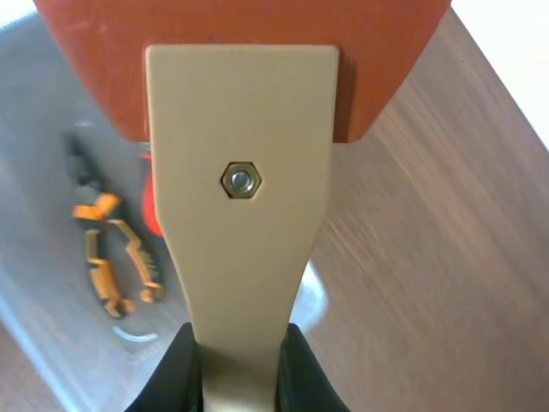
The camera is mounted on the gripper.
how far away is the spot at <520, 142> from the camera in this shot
43.7 centimeters.
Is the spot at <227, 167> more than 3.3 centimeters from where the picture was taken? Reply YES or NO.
YES.
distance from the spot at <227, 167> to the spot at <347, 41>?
3.2 centimeters.
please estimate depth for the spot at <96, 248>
31.9 centimeters.
